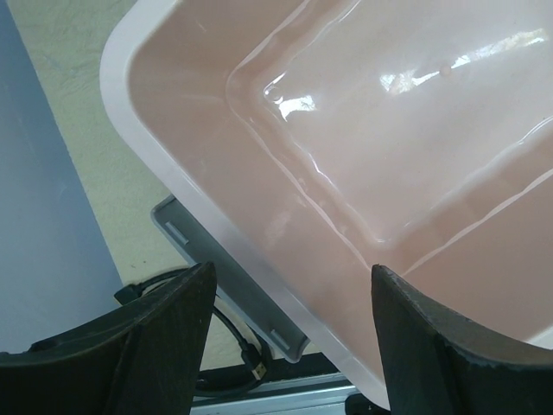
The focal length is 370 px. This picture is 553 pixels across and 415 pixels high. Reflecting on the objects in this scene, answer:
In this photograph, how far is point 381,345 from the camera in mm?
121

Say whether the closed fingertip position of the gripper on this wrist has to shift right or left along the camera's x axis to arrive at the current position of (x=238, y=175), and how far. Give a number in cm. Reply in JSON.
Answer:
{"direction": "left", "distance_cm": 2.5}

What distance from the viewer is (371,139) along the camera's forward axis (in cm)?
27.8

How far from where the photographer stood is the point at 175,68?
17.2 centimetres

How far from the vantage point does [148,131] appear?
0.493 feet

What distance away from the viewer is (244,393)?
36.3 centimetres

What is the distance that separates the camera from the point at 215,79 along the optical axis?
0.744ft

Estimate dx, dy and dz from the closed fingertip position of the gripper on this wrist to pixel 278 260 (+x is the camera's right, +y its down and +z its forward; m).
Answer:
(-0.005, -0.002, 0.018)

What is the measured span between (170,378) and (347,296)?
0.394ft

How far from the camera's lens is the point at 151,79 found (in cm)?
15.7

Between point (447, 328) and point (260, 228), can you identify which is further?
point (260, 228)

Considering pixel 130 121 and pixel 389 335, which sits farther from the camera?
pixel 130 121

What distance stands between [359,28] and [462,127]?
104mm

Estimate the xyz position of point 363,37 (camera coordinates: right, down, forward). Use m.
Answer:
(0.062, -0.120, 0.259)

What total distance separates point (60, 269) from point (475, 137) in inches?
13.42

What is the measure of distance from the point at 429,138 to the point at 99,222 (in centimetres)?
28.0

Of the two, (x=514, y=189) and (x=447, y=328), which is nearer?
(x=447, y=328)

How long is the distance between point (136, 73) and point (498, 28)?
23.9cm

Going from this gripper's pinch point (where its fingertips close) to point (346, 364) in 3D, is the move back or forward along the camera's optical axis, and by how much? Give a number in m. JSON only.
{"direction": "forward", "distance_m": 0.019}

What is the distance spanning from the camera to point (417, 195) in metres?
0.284

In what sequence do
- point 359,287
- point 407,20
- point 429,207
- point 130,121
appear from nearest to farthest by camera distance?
point 130,121, point 359,287, point 407,20, point 429,207

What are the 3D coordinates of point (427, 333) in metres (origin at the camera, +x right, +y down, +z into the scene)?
(0.032, 0.027, 0.076)

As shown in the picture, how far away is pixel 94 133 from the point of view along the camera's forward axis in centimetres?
31.0

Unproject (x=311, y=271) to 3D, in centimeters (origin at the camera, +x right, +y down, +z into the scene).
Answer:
(1.8, 3.2, 18.6)

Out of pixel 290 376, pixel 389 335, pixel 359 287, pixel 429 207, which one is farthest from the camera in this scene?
pixel 290 376

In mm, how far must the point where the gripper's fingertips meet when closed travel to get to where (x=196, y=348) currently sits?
45

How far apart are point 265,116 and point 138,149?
14.8 centimetres
